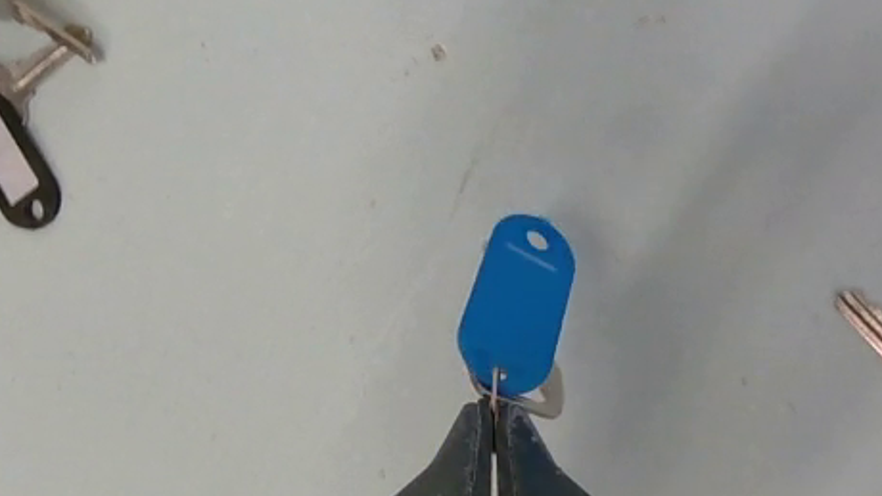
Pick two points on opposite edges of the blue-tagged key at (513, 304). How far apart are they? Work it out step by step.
True span: about 2.2 cm
Edge pixels: (469, 293), (562, 316)
Apparent span = sqrt((562 - 469)^2 + (316 - 293)^2) = 96 px
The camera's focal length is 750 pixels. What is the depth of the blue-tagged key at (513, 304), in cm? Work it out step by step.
Distance = focal length * true span / apparent span = 750 * 2.2 / 96 = 17.2 cm
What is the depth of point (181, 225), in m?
0.234
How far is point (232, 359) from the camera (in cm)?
23.6
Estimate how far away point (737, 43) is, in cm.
19.6
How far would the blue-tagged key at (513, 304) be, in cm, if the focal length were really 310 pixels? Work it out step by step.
Distance = focal length * true span / apparent span = 310 * 2.2 / 96 = 7.1 cm
